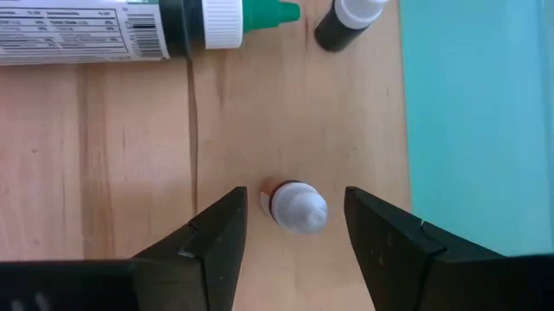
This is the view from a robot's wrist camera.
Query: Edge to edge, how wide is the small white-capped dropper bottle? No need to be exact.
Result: 2 cm
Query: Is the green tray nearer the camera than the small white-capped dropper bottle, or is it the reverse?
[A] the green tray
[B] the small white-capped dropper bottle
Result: B
